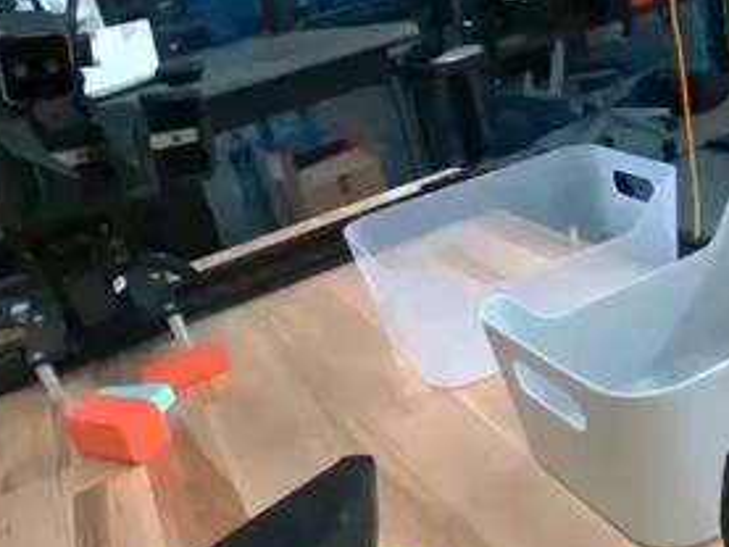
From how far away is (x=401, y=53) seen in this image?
4.082 feet

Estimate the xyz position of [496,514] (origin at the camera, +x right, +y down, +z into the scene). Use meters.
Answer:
(0.062, 0.113, 0.388)

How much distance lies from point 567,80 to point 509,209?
362.2cm

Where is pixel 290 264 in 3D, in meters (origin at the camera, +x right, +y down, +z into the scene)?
(-0.064, -0.007, 0.807)

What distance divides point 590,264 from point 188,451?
27.7cm

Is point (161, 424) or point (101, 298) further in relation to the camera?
point (101, 298)

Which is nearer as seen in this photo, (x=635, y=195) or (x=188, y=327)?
(x=635, y=195)

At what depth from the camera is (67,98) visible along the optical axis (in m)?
0.589

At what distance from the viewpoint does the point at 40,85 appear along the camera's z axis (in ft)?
1.895

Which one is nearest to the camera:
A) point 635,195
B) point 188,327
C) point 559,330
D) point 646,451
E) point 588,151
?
point 646,451

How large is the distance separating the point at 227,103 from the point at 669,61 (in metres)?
3.539

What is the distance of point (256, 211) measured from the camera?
368.9 cm

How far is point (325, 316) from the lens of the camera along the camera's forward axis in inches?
27.23

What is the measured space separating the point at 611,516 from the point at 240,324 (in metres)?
0.432

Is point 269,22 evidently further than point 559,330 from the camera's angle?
Yes

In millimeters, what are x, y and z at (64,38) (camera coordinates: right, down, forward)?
(-185, -146, 577)

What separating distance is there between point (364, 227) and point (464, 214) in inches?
3.34

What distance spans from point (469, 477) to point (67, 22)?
386 millimetres

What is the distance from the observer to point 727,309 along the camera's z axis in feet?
1.519

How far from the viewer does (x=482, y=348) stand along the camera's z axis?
1.660 feet

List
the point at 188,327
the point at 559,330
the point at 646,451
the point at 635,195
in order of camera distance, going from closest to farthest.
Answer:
the point at 646,451
the point at 559,330
the point at 635,195
the point at 188,327

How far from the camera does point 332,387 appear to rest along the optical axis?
56.3cm

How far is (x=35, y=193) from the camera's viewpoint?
0.540m
